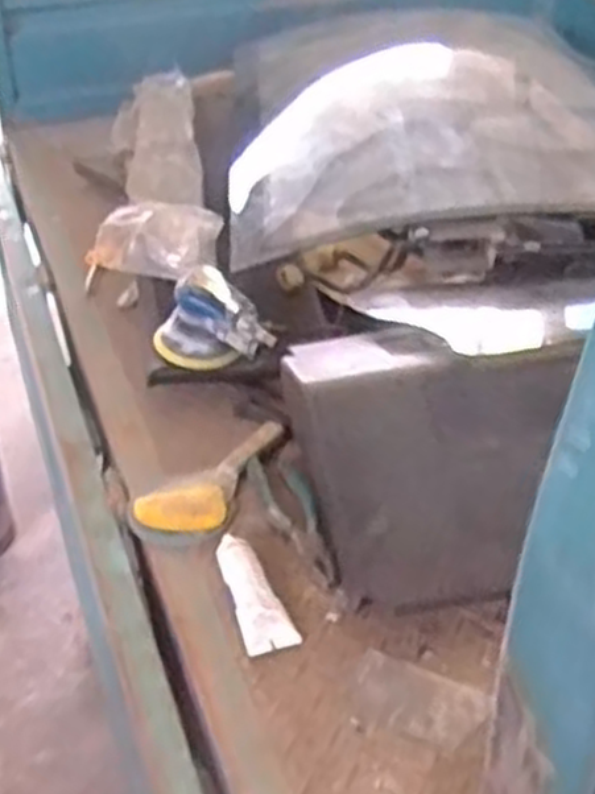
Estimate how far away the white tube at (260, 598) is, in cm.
102.2
